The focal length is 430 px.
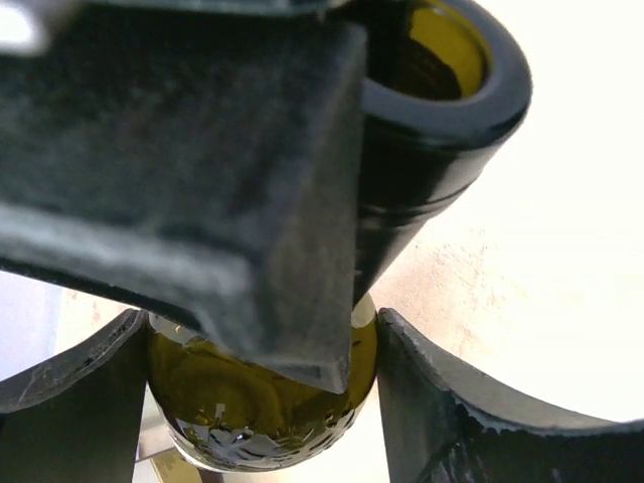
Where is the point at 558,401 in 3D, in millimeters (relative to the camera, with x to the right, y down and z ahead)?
(120, 82, 227)

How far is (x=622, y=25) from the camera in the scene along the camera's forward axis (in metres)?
0.216

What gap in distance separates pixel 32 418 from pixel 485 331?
0.757ft

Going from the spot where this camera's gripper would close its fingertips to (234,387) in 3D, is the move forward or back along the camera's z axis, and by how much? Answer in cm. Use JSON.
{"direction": "back", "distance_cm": 3.5}

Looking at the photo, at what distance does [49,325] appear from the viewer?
2.054 ft

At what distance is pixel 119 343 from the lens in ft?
0.344

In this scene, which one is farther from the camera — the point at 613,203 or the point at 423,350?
the point at 613,203

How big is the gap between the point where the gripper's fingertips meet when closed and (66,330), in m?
0.586

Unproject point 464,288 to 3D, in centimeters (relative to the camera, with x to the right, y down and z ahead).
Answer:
(8.2, 2.7, 25.8)

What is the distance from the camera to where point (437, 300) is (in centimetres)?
26.7

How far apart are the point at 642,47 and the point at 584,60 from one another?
0.022 meters

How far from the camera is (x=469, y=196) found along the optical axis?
0.257m

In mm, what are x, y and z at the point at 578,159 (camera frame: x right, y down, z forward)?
(128, -41, 225)

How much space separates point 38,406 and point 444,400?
0.232 ft

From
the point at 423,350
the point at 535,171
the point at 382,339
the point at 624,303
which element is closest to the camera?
the point at 423,350

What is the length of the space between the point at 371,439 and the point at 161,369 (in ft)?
0.707

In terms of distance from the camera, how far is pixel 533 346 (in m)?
0.235

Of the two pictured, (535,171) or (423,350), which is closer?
(423,350)

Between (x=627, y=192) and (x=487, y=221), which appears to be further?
(x=487, y=221)

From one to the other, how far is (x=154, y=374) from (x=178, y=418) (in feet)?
0.046

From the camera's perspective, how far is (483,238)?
252 millimetres

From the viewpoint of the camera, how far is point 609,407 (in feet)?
0.705

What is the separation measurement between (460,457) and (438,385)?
0.013m

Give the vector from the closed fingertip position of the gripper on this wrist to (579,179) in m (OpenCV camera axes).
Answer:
(0.147, -0.057, 0.078)

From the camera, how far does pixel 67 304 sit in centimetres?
60.1

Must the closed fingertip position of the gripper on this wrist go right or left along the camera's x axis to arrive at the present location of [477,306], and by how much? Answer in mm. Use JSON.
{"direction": "right", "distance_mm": 107}

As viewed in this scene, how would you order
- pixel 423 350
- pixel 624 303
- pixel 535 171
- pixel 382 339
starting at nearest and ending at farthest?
pixel 423 350, pixel 382 339, pixel 624 303, pixel 535 171
